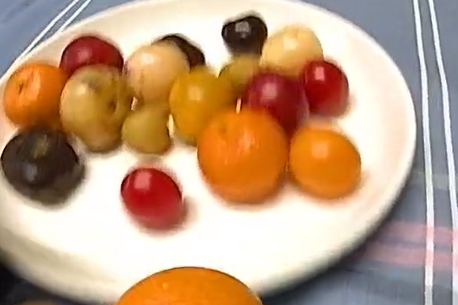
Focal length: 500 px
Hooking the small red fruit seen at (86, 49) and towing it rightward across the picture would take it which way, toward the centre or away from the centre? Return JSON.
=> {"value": "toward the centre"}
Swinging the camera right or left: which one points it more at the red round fruit seen at (150, 192)? Return JSON.
=> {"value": "left"}
If you crop this photo a little at a time from the top edge, which of the small red fruit seen at (86, 49) or the red round fruit seen at (150, 192) gets cut off first? Return JSON.
=> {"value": "the small red fruit"}
